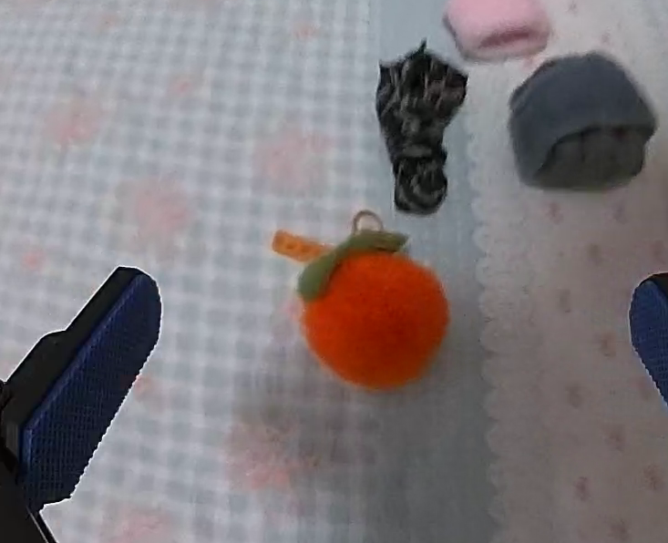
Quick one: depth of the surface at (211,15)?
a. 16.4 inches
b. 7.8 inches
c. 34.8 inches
a.
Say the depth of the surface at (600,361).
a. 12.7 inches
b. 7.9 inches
a.
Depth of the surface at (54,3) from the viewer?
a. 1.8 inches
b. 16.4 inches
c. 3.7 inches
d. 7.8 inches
b.
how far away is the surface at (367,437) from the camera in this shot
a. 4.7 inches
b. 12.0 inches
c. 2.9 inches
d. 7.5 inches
b.
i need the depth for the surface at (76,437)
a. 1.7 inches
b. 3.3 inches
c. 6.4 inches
b.
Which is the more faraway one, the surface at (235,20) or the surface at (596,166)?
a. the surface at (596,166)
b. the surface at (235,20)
b.
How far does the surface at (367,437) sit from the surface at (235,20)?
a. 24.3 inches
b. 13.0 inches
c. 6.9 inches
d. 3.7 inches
b.
